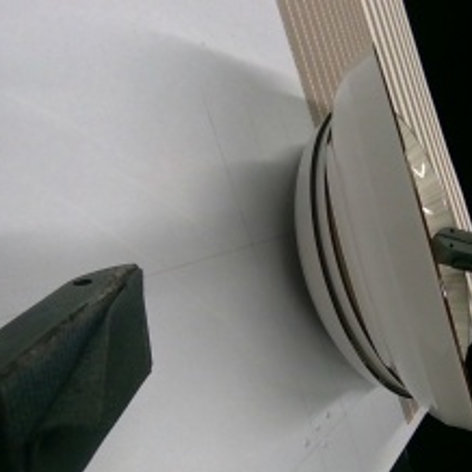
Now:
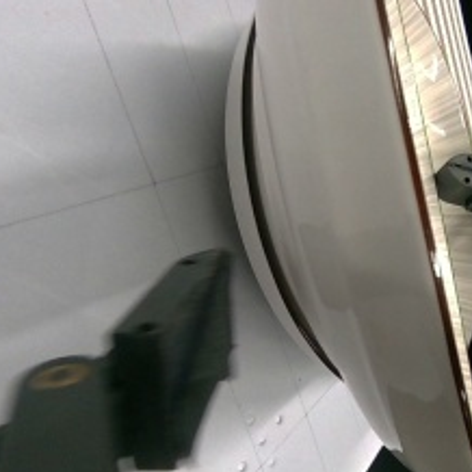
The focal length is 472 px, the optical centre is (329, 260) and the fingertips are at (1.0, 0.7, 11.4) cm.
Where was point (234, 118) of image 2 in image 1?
[304, 206]
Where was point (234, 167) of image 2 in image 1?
[305, 238]
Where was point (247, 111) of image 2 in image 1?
[315, 204]
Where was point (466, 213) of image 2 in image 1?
[454, 271]
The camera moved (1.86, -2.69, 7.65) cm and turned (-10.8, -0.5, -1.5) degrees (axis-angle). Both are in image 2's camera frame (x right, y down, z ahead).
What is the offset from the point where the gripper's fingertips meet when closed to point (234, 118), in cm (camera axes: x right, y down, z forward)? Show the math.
Match in image 1: (304, 206)
Lens distortion: small
With the camera's turn undone = (304, 206) rotated by (10.8, 0.5, 1.5) degrees = (310, 112)
Shift in x = 310 - 234 = 76 px
Pixels from centre = 310 - 329 = -19 px
Depth = (focal length · move right - pixels from centre · move ahead) / shift = (472 · 1.86 - (-19) · 7.65) / 76 = (877.92 - (-145.35)) / 76 = 1023.27 / 76 = 13.5 cm
Right of the camera = (x - centre x) · depth / focal length = (234 - 329) · 13.5 / 472 = -2.7 cm
Down from the camera = (y - centre y) · depth / focal length = (118 - 260) · 13.5 / 472 = -4.1 cm
From the fingertips = (right, down, depth) - fingertips = (-2.7, -4.1, 13.5) - (1.0, 0.7, 11.4) = (-3.7, -4.8, 2.1) cm
Between the fingers? no
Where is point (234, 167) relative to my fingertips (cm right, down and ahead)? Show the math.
Match in image 1: (305, 238)
Lens distortion: small
With the camera's turn undone = (305, 238) rotated by (10.8, 0.5, 1.5) degrees = (310, 146)
Shift in x = 310 - 234 = 76 px
Pixels from centre = 310 - 329 = -19 px
Depth = (focal length · move right - pixels from centre · move ahead) / shift = (472 · 1.86 - (-19) · 7.65) / 76 = (877.92 - (-145.35)) / 76 = 1023.27 / 76 = 13.5 cm
Right of the camera = (x - centre x) · depth / focal length = (234 - 329) · 13.5 / 472 = -2.7 cm
Down from the camera = (y - centre y) · depth / focal length = (167 - 260) · 13.5 / 472 = -2.7 cm
From the fingertips = (right, down, depth) - fingertips = (-2.7, -2.7, 13.5) - (1.0, 0.7, 11.4) = (-3.7, -3.4, 2.1) cm
Between the fingers? no
